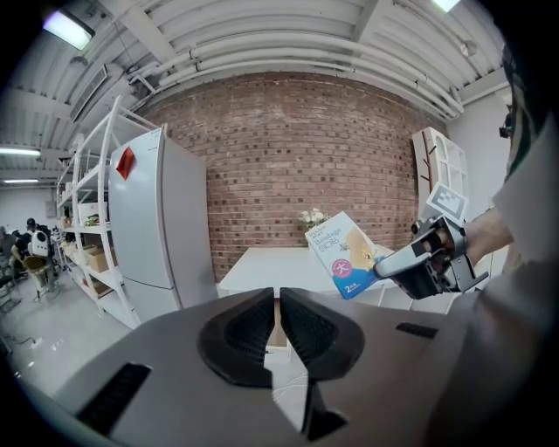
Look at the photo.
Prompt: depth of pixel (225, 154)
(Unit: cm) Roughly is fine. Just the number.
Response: 105

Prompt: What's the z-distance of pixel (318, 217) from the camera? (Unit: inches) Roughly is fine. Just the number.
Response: 38

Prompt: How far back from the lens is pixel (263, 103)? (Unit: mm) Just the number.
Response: 986

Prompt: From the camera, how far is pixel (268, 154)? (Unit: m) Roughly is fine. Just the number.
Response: 1.05

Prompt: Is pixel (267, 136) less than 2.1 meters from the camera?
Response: yes

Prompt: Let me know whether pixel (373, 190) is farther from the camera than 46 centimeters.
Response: yes

